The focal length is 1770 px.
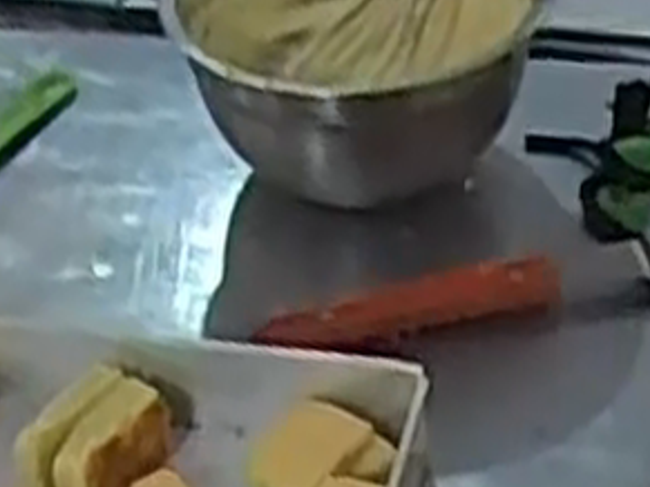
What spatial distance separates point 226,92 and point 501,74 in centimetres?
11.8

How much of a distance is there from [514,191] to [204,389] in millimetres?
178

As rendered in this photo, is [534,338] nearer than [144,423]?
No

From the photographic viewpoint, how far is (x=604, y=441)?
65.8cm

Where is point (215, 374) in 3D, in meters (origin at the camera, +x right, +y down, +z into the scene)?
(-0.043, 0.051, 0.695)

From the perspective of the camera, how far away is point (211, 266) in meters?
0.799

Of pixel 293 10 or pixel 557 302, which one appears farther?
pixel 293 10

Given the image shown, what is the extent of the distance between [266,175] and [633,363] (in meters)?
0.185

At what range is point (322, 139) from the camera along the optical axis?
759 mm

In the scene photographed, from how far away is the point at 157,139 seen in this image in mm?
886

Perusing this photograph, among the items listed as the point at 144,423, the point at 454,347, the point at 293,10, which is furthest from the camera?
the point at 293,10

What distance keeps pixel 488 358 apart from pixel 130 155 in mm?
242

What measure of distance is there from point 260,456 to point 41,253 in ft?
0.735

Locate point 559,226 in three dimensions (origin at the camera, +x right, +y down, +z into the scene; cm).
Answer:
(10.5, -0.8, 79.3)

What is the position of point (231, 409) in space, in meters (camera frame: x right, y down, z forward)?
(-0.037, 0.066, 0.701)

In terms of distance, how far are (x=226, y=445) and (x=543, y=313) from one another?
15.2 centimetres

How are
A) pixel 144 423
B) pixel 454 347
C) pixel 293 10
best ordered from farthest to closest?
pixel 293 10, pixel 454 347, pixel 144 423

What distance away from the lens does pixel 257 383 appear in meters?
0.691

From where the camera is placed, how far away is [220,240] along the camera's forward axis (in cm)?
80.4

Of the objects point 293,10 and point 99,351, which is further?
point 293,10

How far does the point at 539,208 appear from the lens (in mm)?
792

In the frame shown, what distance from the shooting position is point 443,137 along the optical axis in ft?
2.496

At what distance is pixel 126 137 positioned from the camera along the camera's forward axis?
2.982 feet
